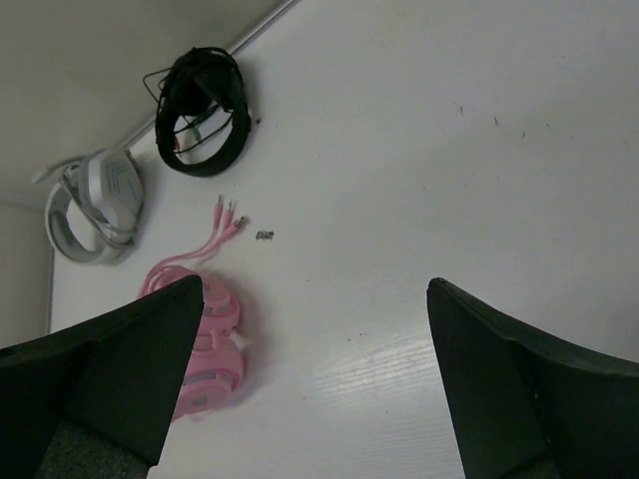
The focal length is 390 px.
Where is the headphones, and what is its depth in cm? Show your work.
Pixel: (205, 77)
Opposite edges: (202, 48), (202, 176)
Size in the image = 176 - 48 = 128 px
Real size ≈ 17.2 cm
Distance = focal length × real size / size in the image = 390 × 17.2 / 128 = 52.4 cm
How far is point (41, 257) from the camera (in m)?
0.853
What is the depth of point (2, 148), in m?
0.718
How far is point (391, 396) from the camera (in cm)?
35.1
